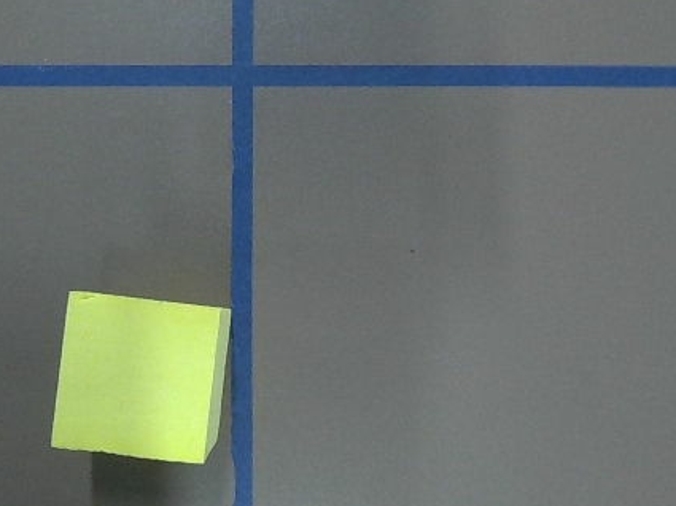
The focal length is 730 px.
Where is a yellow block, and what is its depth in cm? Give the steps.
Position in the image: (142, 368)
Edge pixels: (132, 455), (150, 300)
Apparent size = √((150 − 132)² + (455 − 300)²) = 156 px
True size ≈ 6.1 cm
Depth = focal length × true size / apparent size = 730 × 6.1 / 156 = 28.5 cm
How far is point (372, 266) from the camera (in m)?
0.35
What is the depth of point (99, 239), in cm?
34.9
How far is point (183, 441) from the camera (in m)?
0.29
